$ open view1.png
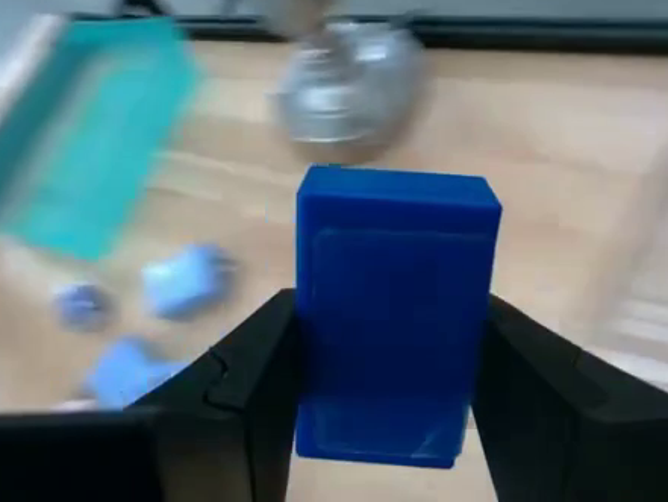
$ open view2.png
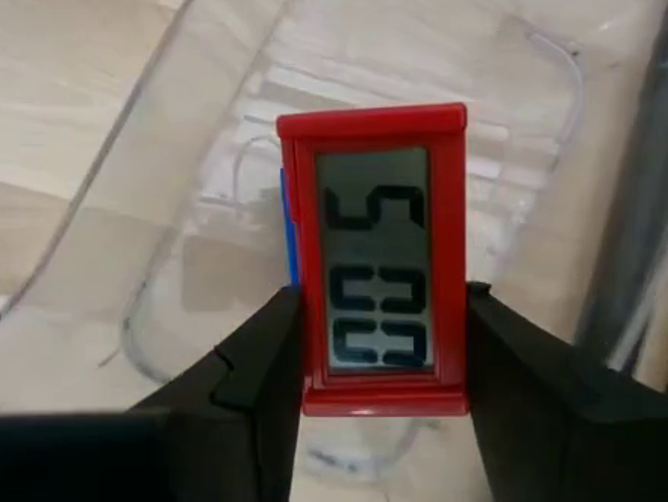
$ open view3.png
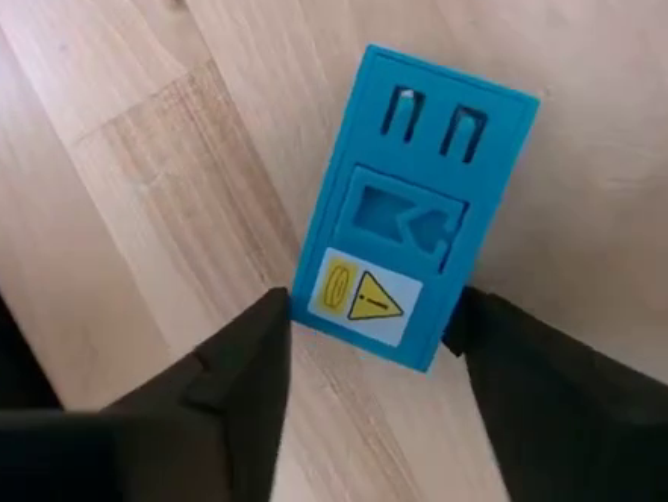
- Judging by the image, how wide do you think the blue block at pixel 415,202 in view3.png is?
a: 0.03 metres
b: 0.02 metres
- a
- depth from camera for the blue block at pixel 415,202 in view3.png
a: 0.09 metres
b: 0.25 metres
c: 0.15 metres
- a
